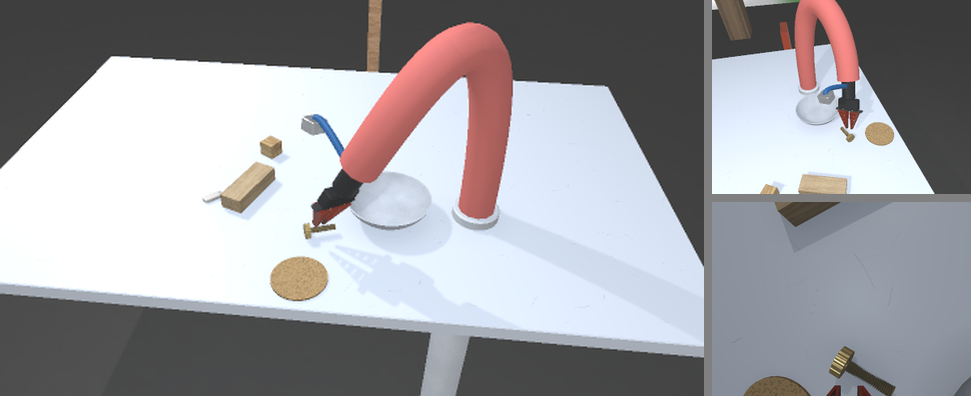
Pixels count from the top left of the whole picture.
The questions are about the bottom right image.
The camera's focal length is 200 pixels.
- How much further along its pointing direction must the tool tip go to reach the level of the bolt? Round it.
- 2 centimetres
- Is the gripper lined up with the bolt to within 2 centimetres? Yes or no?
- Yes
